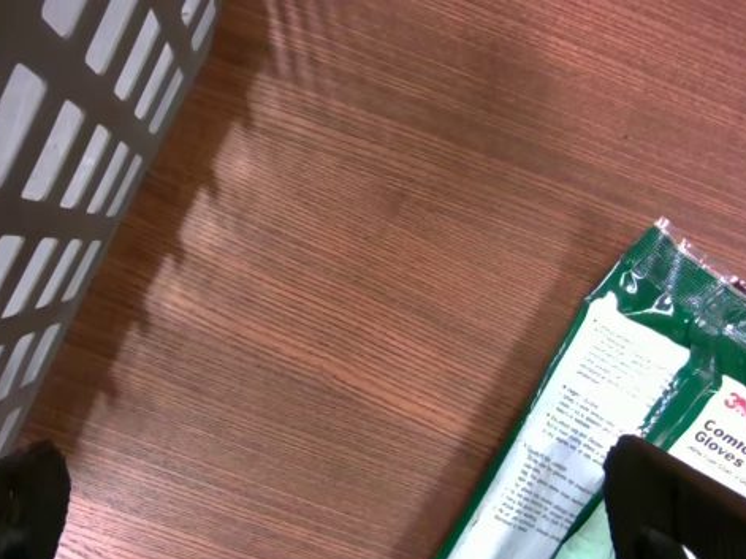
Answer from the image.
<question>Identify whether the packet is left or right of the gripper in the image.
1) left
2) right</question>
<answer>2)</answer>
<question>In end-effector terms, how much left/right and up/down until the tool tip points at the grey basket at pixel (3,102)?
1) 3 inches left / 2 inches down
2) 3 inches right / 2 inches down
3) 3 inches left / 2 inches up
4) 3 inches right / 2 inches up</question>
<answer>3)</answer>
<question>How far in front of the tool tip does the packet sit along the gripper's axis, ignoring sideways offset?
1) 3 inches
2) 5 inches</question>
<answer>2)</answer>
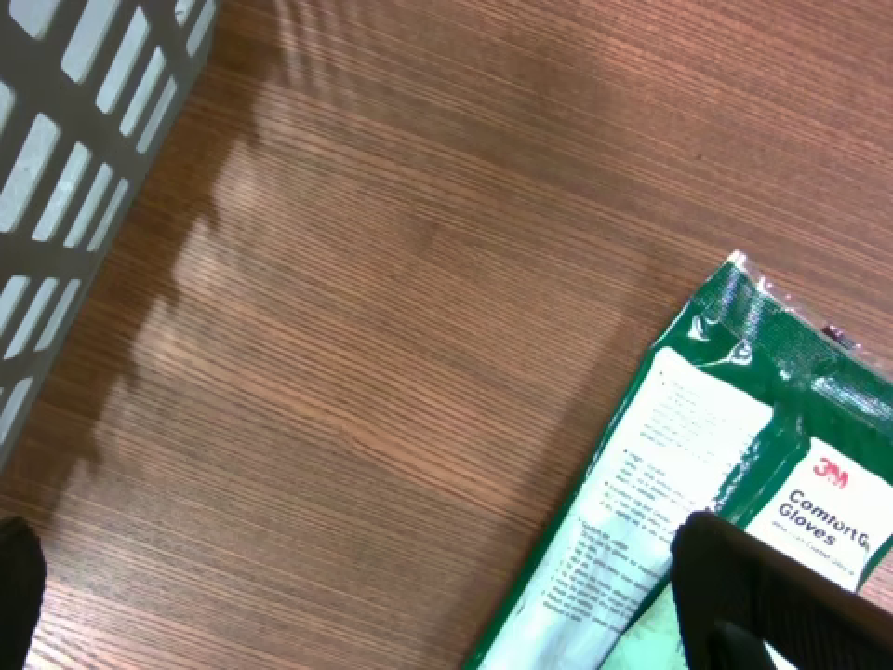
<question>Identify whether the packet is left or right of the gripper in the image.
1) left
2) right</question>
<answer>2)</answer>
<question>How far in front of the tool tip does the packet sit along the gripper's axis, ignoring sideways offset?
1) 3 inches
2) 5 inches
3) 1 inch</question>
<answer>2)</answer>
